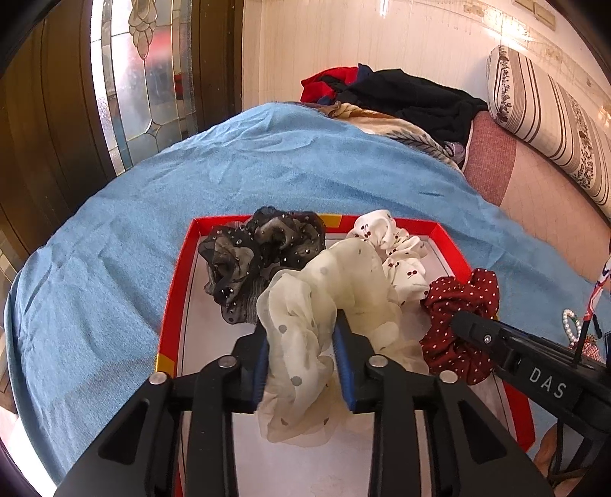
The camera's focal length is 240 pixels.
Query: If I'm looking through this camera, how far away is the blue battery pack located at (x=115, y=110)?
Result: I'd need a view that shows the blue battery pack, and this one doesn't.
Query: What's the distance to point (x=285, y=451) from the camera position?
Result: That's 4.2in.
